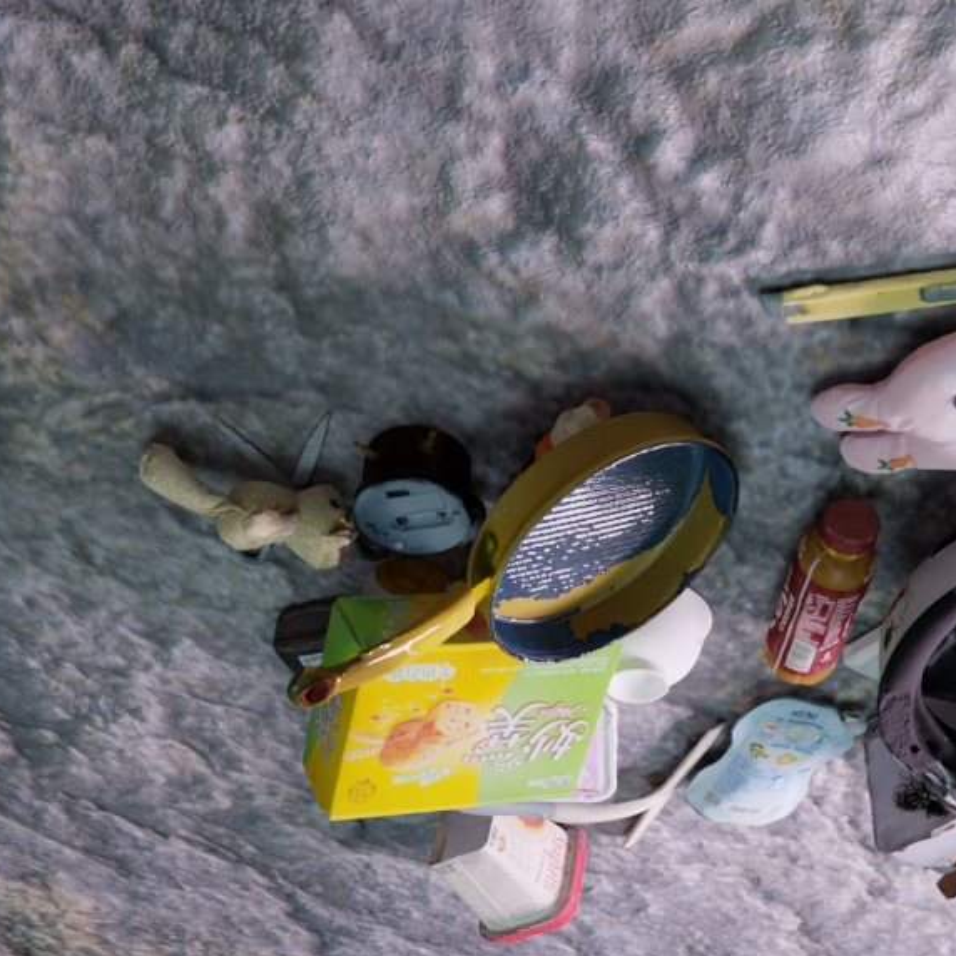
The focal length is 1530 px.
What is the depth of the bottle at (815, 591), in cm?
112.6
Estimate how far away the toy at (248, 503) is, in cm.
106.5
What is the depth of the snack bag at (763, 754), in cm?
135.3
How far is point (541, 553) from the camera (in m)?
0.94
